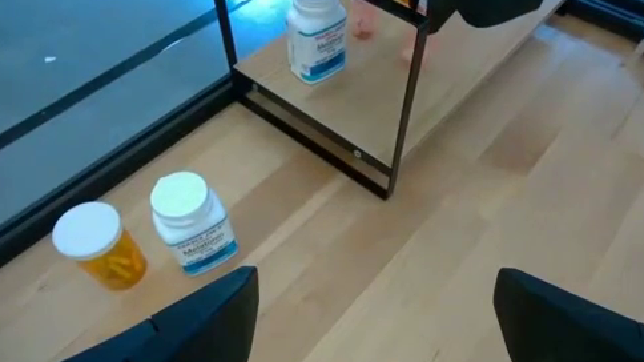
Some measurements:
Query: To open up the sideways distance to the white bottle at x=190, y=216, should the arm shift right or left as seen by the wrist camera?
(A) right
(B) left
Result: A
Query: Would the white bottle at x=190, y=216 be in the half of this photo touching the neighbouring image if the neighbour went on the left?
(A) yes
(B) no
Result: A
